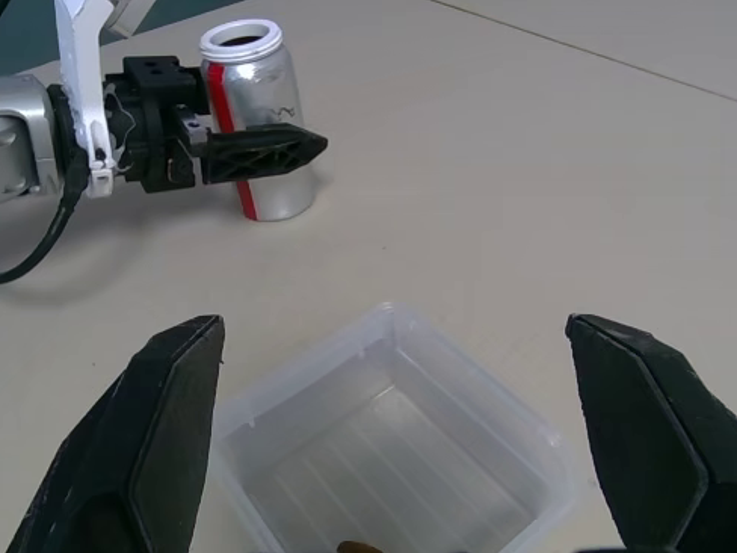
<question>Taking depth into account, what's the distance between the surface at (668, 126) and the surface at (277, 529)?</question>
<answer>About 42.1 cm</answer>
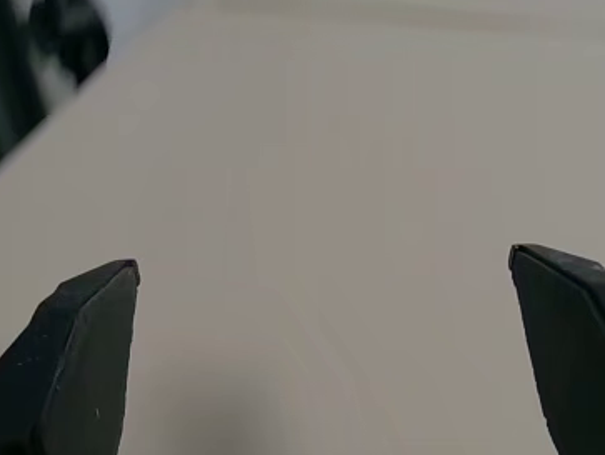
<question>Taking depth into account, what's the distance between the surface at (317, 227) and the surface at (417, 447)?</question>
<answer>About 11.2 cm</answer>
